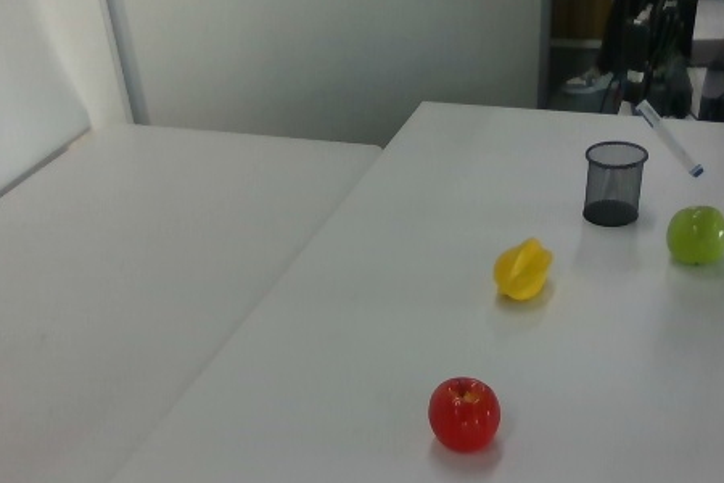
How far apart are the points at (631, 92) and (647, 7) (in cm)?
10.0
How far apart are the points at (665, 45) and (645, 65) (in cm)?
4.8
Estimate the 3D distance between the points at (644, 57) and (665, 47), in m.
0.054
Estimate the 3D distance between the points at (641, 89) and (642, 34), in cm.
8.0
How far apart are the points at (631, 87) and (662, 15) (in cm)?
8.7
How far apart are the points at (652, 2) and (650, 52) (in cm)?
5.8
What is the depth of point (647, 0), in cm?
111.8
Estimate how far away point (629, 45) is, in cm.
113.2
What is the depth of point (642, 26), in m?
1.106
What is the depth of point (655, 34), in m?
1.139
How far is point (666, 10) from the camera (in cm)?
113.5
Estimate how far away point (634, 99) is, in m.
1.184
